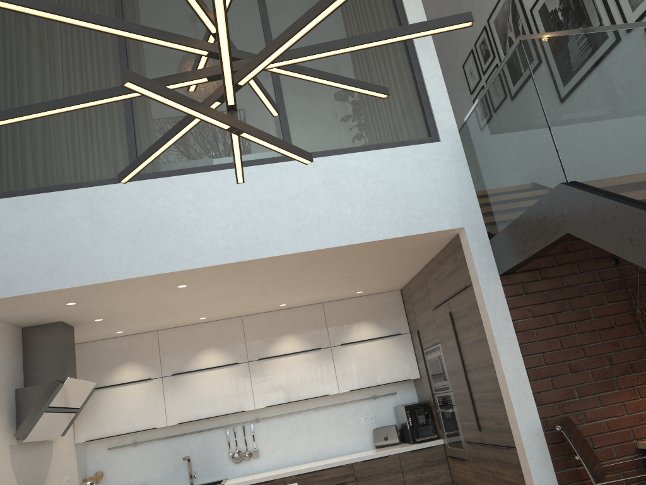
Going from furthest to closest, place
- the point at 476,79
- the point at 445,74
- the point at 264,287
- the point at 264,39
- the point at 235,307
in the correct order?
1. the point at 445,74
2. the point at 476,79
3. the point at 235,307
4. the point at 264,287
5. the point at 264,39

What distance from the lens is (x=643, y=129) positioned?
8.10 feet

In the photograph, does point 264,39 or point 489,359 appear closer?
point 489,359

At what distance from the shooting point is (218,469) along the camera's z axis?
5.66 metres

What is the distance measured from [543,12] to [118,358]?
5180 mm

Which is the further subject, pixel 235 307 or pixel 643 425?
pixel 235 307

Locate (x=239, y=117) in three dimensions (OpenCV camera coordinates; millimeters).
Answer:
(-634, -945, 4241)

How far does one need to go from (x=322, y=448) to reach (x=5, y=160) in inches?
156

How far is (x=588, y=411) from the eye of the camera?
12.4ft

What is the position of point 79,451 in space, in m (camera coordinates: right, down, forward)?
(-2.36, 2.03, 5.43)

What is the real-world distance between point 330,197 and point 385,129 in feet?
2.42

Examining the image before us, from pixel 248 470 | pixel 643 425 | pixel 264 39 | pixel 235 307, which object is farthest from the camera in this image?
pixel 248 470

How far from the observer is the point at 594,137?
2.81 metres

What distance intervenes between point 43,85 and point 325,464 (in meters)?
3.99

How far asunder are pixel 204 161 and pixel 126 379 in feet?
8.67

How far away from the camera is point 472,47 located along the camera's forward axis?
256 inches

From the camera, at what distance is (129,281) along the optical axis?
12.5 ft

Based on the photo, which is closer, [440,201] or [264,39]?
[440,201]

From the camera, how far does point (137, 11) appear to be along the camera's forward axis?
4.44 m

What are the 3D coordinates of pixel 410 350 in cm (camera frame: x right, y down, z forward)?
(92, 113, 588)

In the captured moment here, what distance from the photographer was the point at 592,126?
2814 millimetres

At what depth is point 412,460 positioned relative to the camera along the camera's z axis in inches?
209

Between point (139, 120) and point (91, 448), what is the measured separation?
3434 mm
